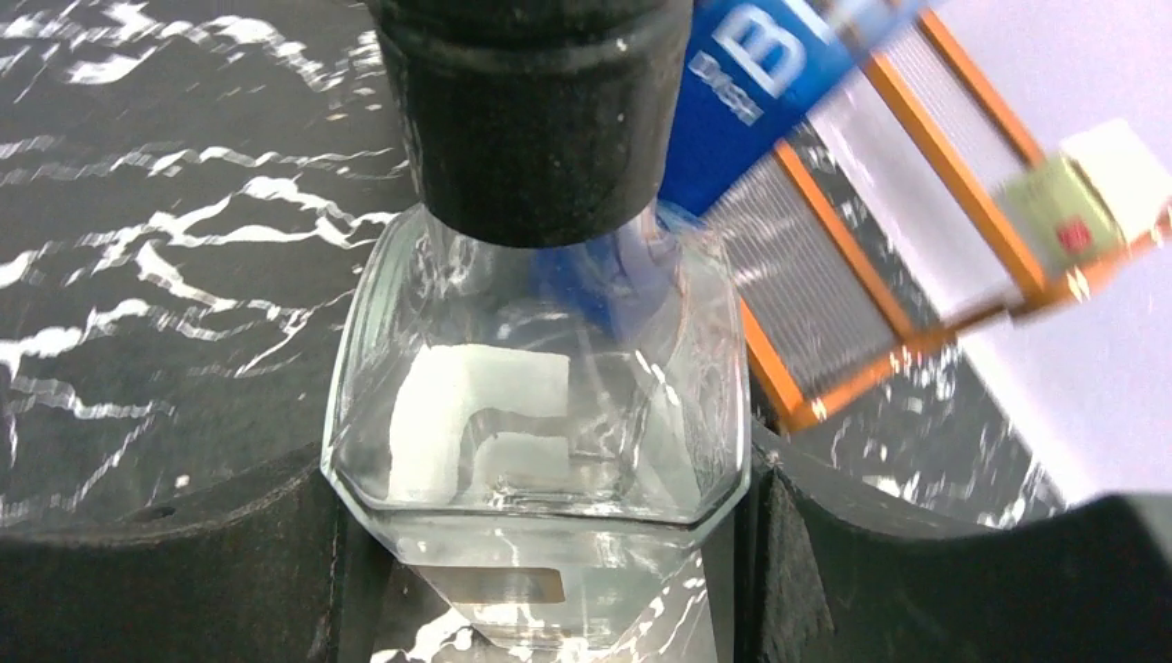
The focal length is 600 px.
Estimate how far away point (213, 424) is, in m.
0.233
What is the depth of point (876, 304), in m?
0.475
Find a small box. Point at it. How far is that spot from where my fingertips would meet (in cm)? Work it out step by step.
Where the fingertips would meet: pixel (555, 409), depth ≈ 14.9 cm
Small box: pixel (1084, 203), depth ≈ 29.7 cm
Ahead = object depth − fingertip depth = 29.7 − 14.9 = 14.8 cm
Right of the fingertips ≈ 25.7 cm
Down from the fingertips ≈ -8.5 cm
Total distance = √(ahead² + right² + down²) = √(14.8² + 25.7² + (-8.5)²) = 30.9 cm
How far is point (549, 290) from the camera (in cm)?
9.0
